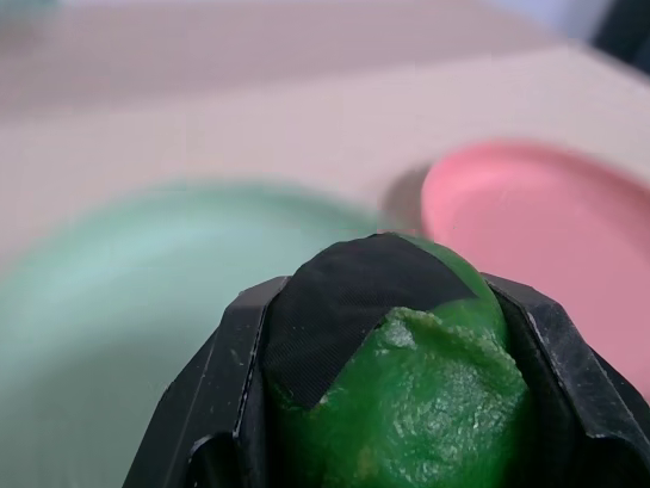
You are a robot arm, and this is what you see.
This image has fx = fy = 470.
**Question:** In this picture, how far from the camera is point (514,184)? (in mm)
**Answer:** about 305 mm

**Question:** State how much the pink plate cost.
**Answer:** Can't tell from the photo.

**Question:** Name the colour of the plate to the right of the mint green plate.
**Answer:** Pink.

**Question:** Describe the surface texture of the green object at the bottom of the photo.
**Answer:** It looks shiny and bumpy, with a wrinkled, uneven surface.

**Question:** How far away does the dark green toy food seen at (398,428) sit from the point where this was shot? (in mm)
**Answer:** about 57 mm

